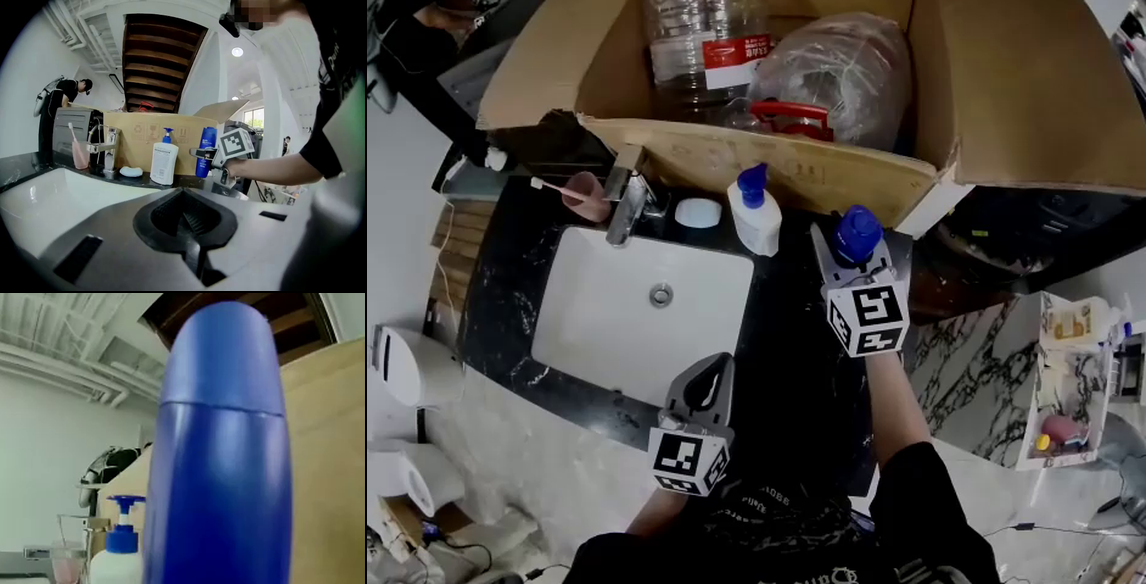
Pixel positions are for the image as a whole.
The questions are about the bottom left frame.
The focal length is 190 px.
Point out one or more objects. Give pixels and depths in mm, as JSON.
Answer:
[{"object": "bottle", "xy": [216, 503], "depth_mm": 44}]

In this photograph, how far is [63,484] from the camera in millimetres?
2127

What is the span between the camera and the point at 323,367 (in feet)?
0.30

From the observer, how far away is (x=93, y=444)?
8.311ft

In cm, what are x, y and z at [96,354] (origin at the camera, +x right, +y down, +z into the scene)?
(-94.8, -97.6, 208.5)

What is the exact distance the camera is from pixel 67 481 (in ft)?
7.13

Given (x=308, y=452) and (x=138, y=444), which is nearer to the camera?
(x=308, y=452)

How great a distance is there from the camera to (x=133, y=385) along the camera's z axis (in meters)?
2.63

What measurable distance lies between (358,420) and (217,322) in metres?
0.08

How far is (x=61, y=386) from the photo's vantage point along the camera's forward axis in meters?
2.42

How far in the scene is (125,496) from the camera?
170mm

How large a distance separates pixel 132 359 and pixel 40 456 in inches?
64.22

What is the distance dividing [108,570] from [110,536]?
0.04 meters

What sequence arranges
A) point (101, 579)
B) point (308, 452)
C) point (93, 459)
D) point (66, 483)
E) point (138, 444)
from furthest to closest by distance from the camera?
point (138, 444) > point (93, 459) > point (66, 483) > point (101, 579) > point (308, 452)

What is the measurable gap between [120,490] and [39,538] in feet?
7.84

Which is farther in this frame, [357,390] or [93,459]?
[93,459]

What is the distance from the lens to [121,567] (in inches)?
4.64

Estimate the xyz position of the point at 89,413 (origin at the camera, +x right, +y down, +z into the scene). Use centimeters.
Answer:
(-130.7, -40.5, 263.1)
